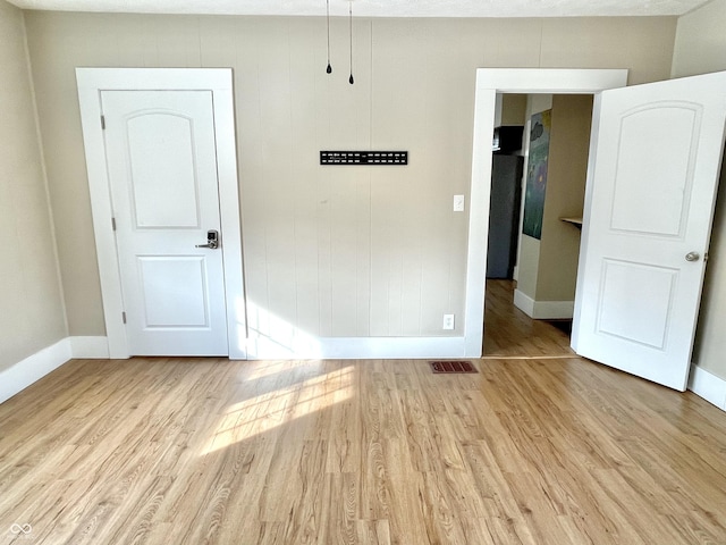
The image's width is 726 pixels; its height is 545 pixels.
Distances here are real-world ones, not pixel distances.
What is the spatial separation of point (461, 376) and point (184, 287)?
2238mm

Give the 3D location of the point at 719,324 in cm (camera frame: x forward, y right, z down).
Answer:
(267, 230, 33)

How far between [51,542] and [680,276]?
3620 mm

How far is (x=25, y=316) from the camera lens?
291 cm

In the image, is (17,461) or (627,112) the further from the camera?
(627,112)

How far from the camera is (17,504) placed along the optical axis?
71.6 inches

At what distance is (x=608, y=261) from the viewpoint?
308cm

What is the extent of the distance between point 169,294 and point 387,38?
2.53m

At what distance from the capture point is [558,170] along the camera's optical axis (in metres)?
4.07

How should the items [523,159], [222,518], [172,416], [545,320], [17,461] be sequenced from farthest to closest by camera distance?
[523,159] → [545,320] → [172,416] → [17,461] → [222,518]

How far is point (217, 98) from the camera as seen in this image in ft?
9.74

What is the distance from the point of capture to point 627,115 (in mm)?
2861

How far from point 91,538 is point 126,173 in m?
2.41

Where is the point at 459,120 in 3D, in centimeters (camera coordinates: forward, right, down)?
(305, 72, -112)

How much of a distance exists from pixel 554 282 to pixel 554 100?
178 cm

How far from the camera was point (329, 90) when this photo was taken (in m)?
2.99

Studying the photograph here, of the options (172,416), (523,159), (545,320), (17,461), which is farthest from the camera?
(523,159)

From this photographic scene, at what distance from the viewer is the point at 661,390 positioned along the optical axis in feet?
9.32

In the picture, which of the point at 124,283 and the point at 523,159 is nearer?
the point at 124,283

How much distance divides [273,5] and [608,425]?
334 centimetres

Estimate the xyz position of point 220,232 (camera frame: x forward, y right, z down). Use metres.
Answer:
(3.16, -1.09, -0.31)

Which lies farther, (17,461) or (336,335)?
(336,335)

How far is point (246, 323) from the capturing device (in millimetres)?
3311
